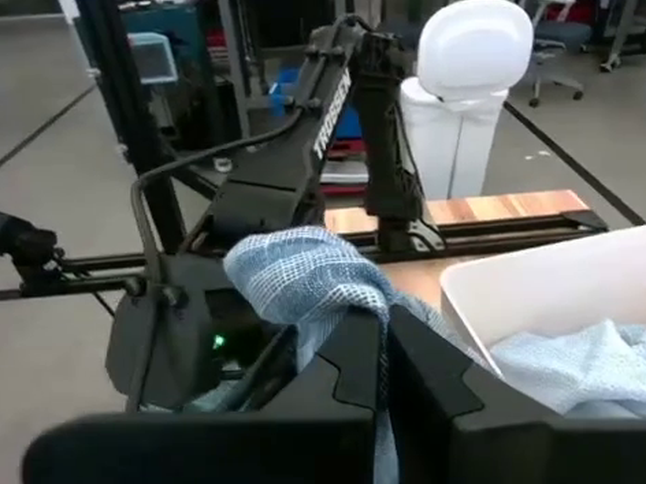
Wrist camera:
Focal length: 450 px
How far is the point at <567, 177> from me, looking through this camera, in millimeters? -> 2380
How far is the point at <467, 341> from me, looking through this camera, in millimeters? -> 362
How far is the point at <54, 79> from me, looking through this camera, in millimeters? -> 4482
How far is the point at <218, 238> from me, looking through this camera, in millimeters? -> 314
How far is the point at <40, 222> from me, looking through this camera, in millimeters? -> 2345
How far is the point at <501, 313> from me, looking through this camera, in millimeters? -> 444
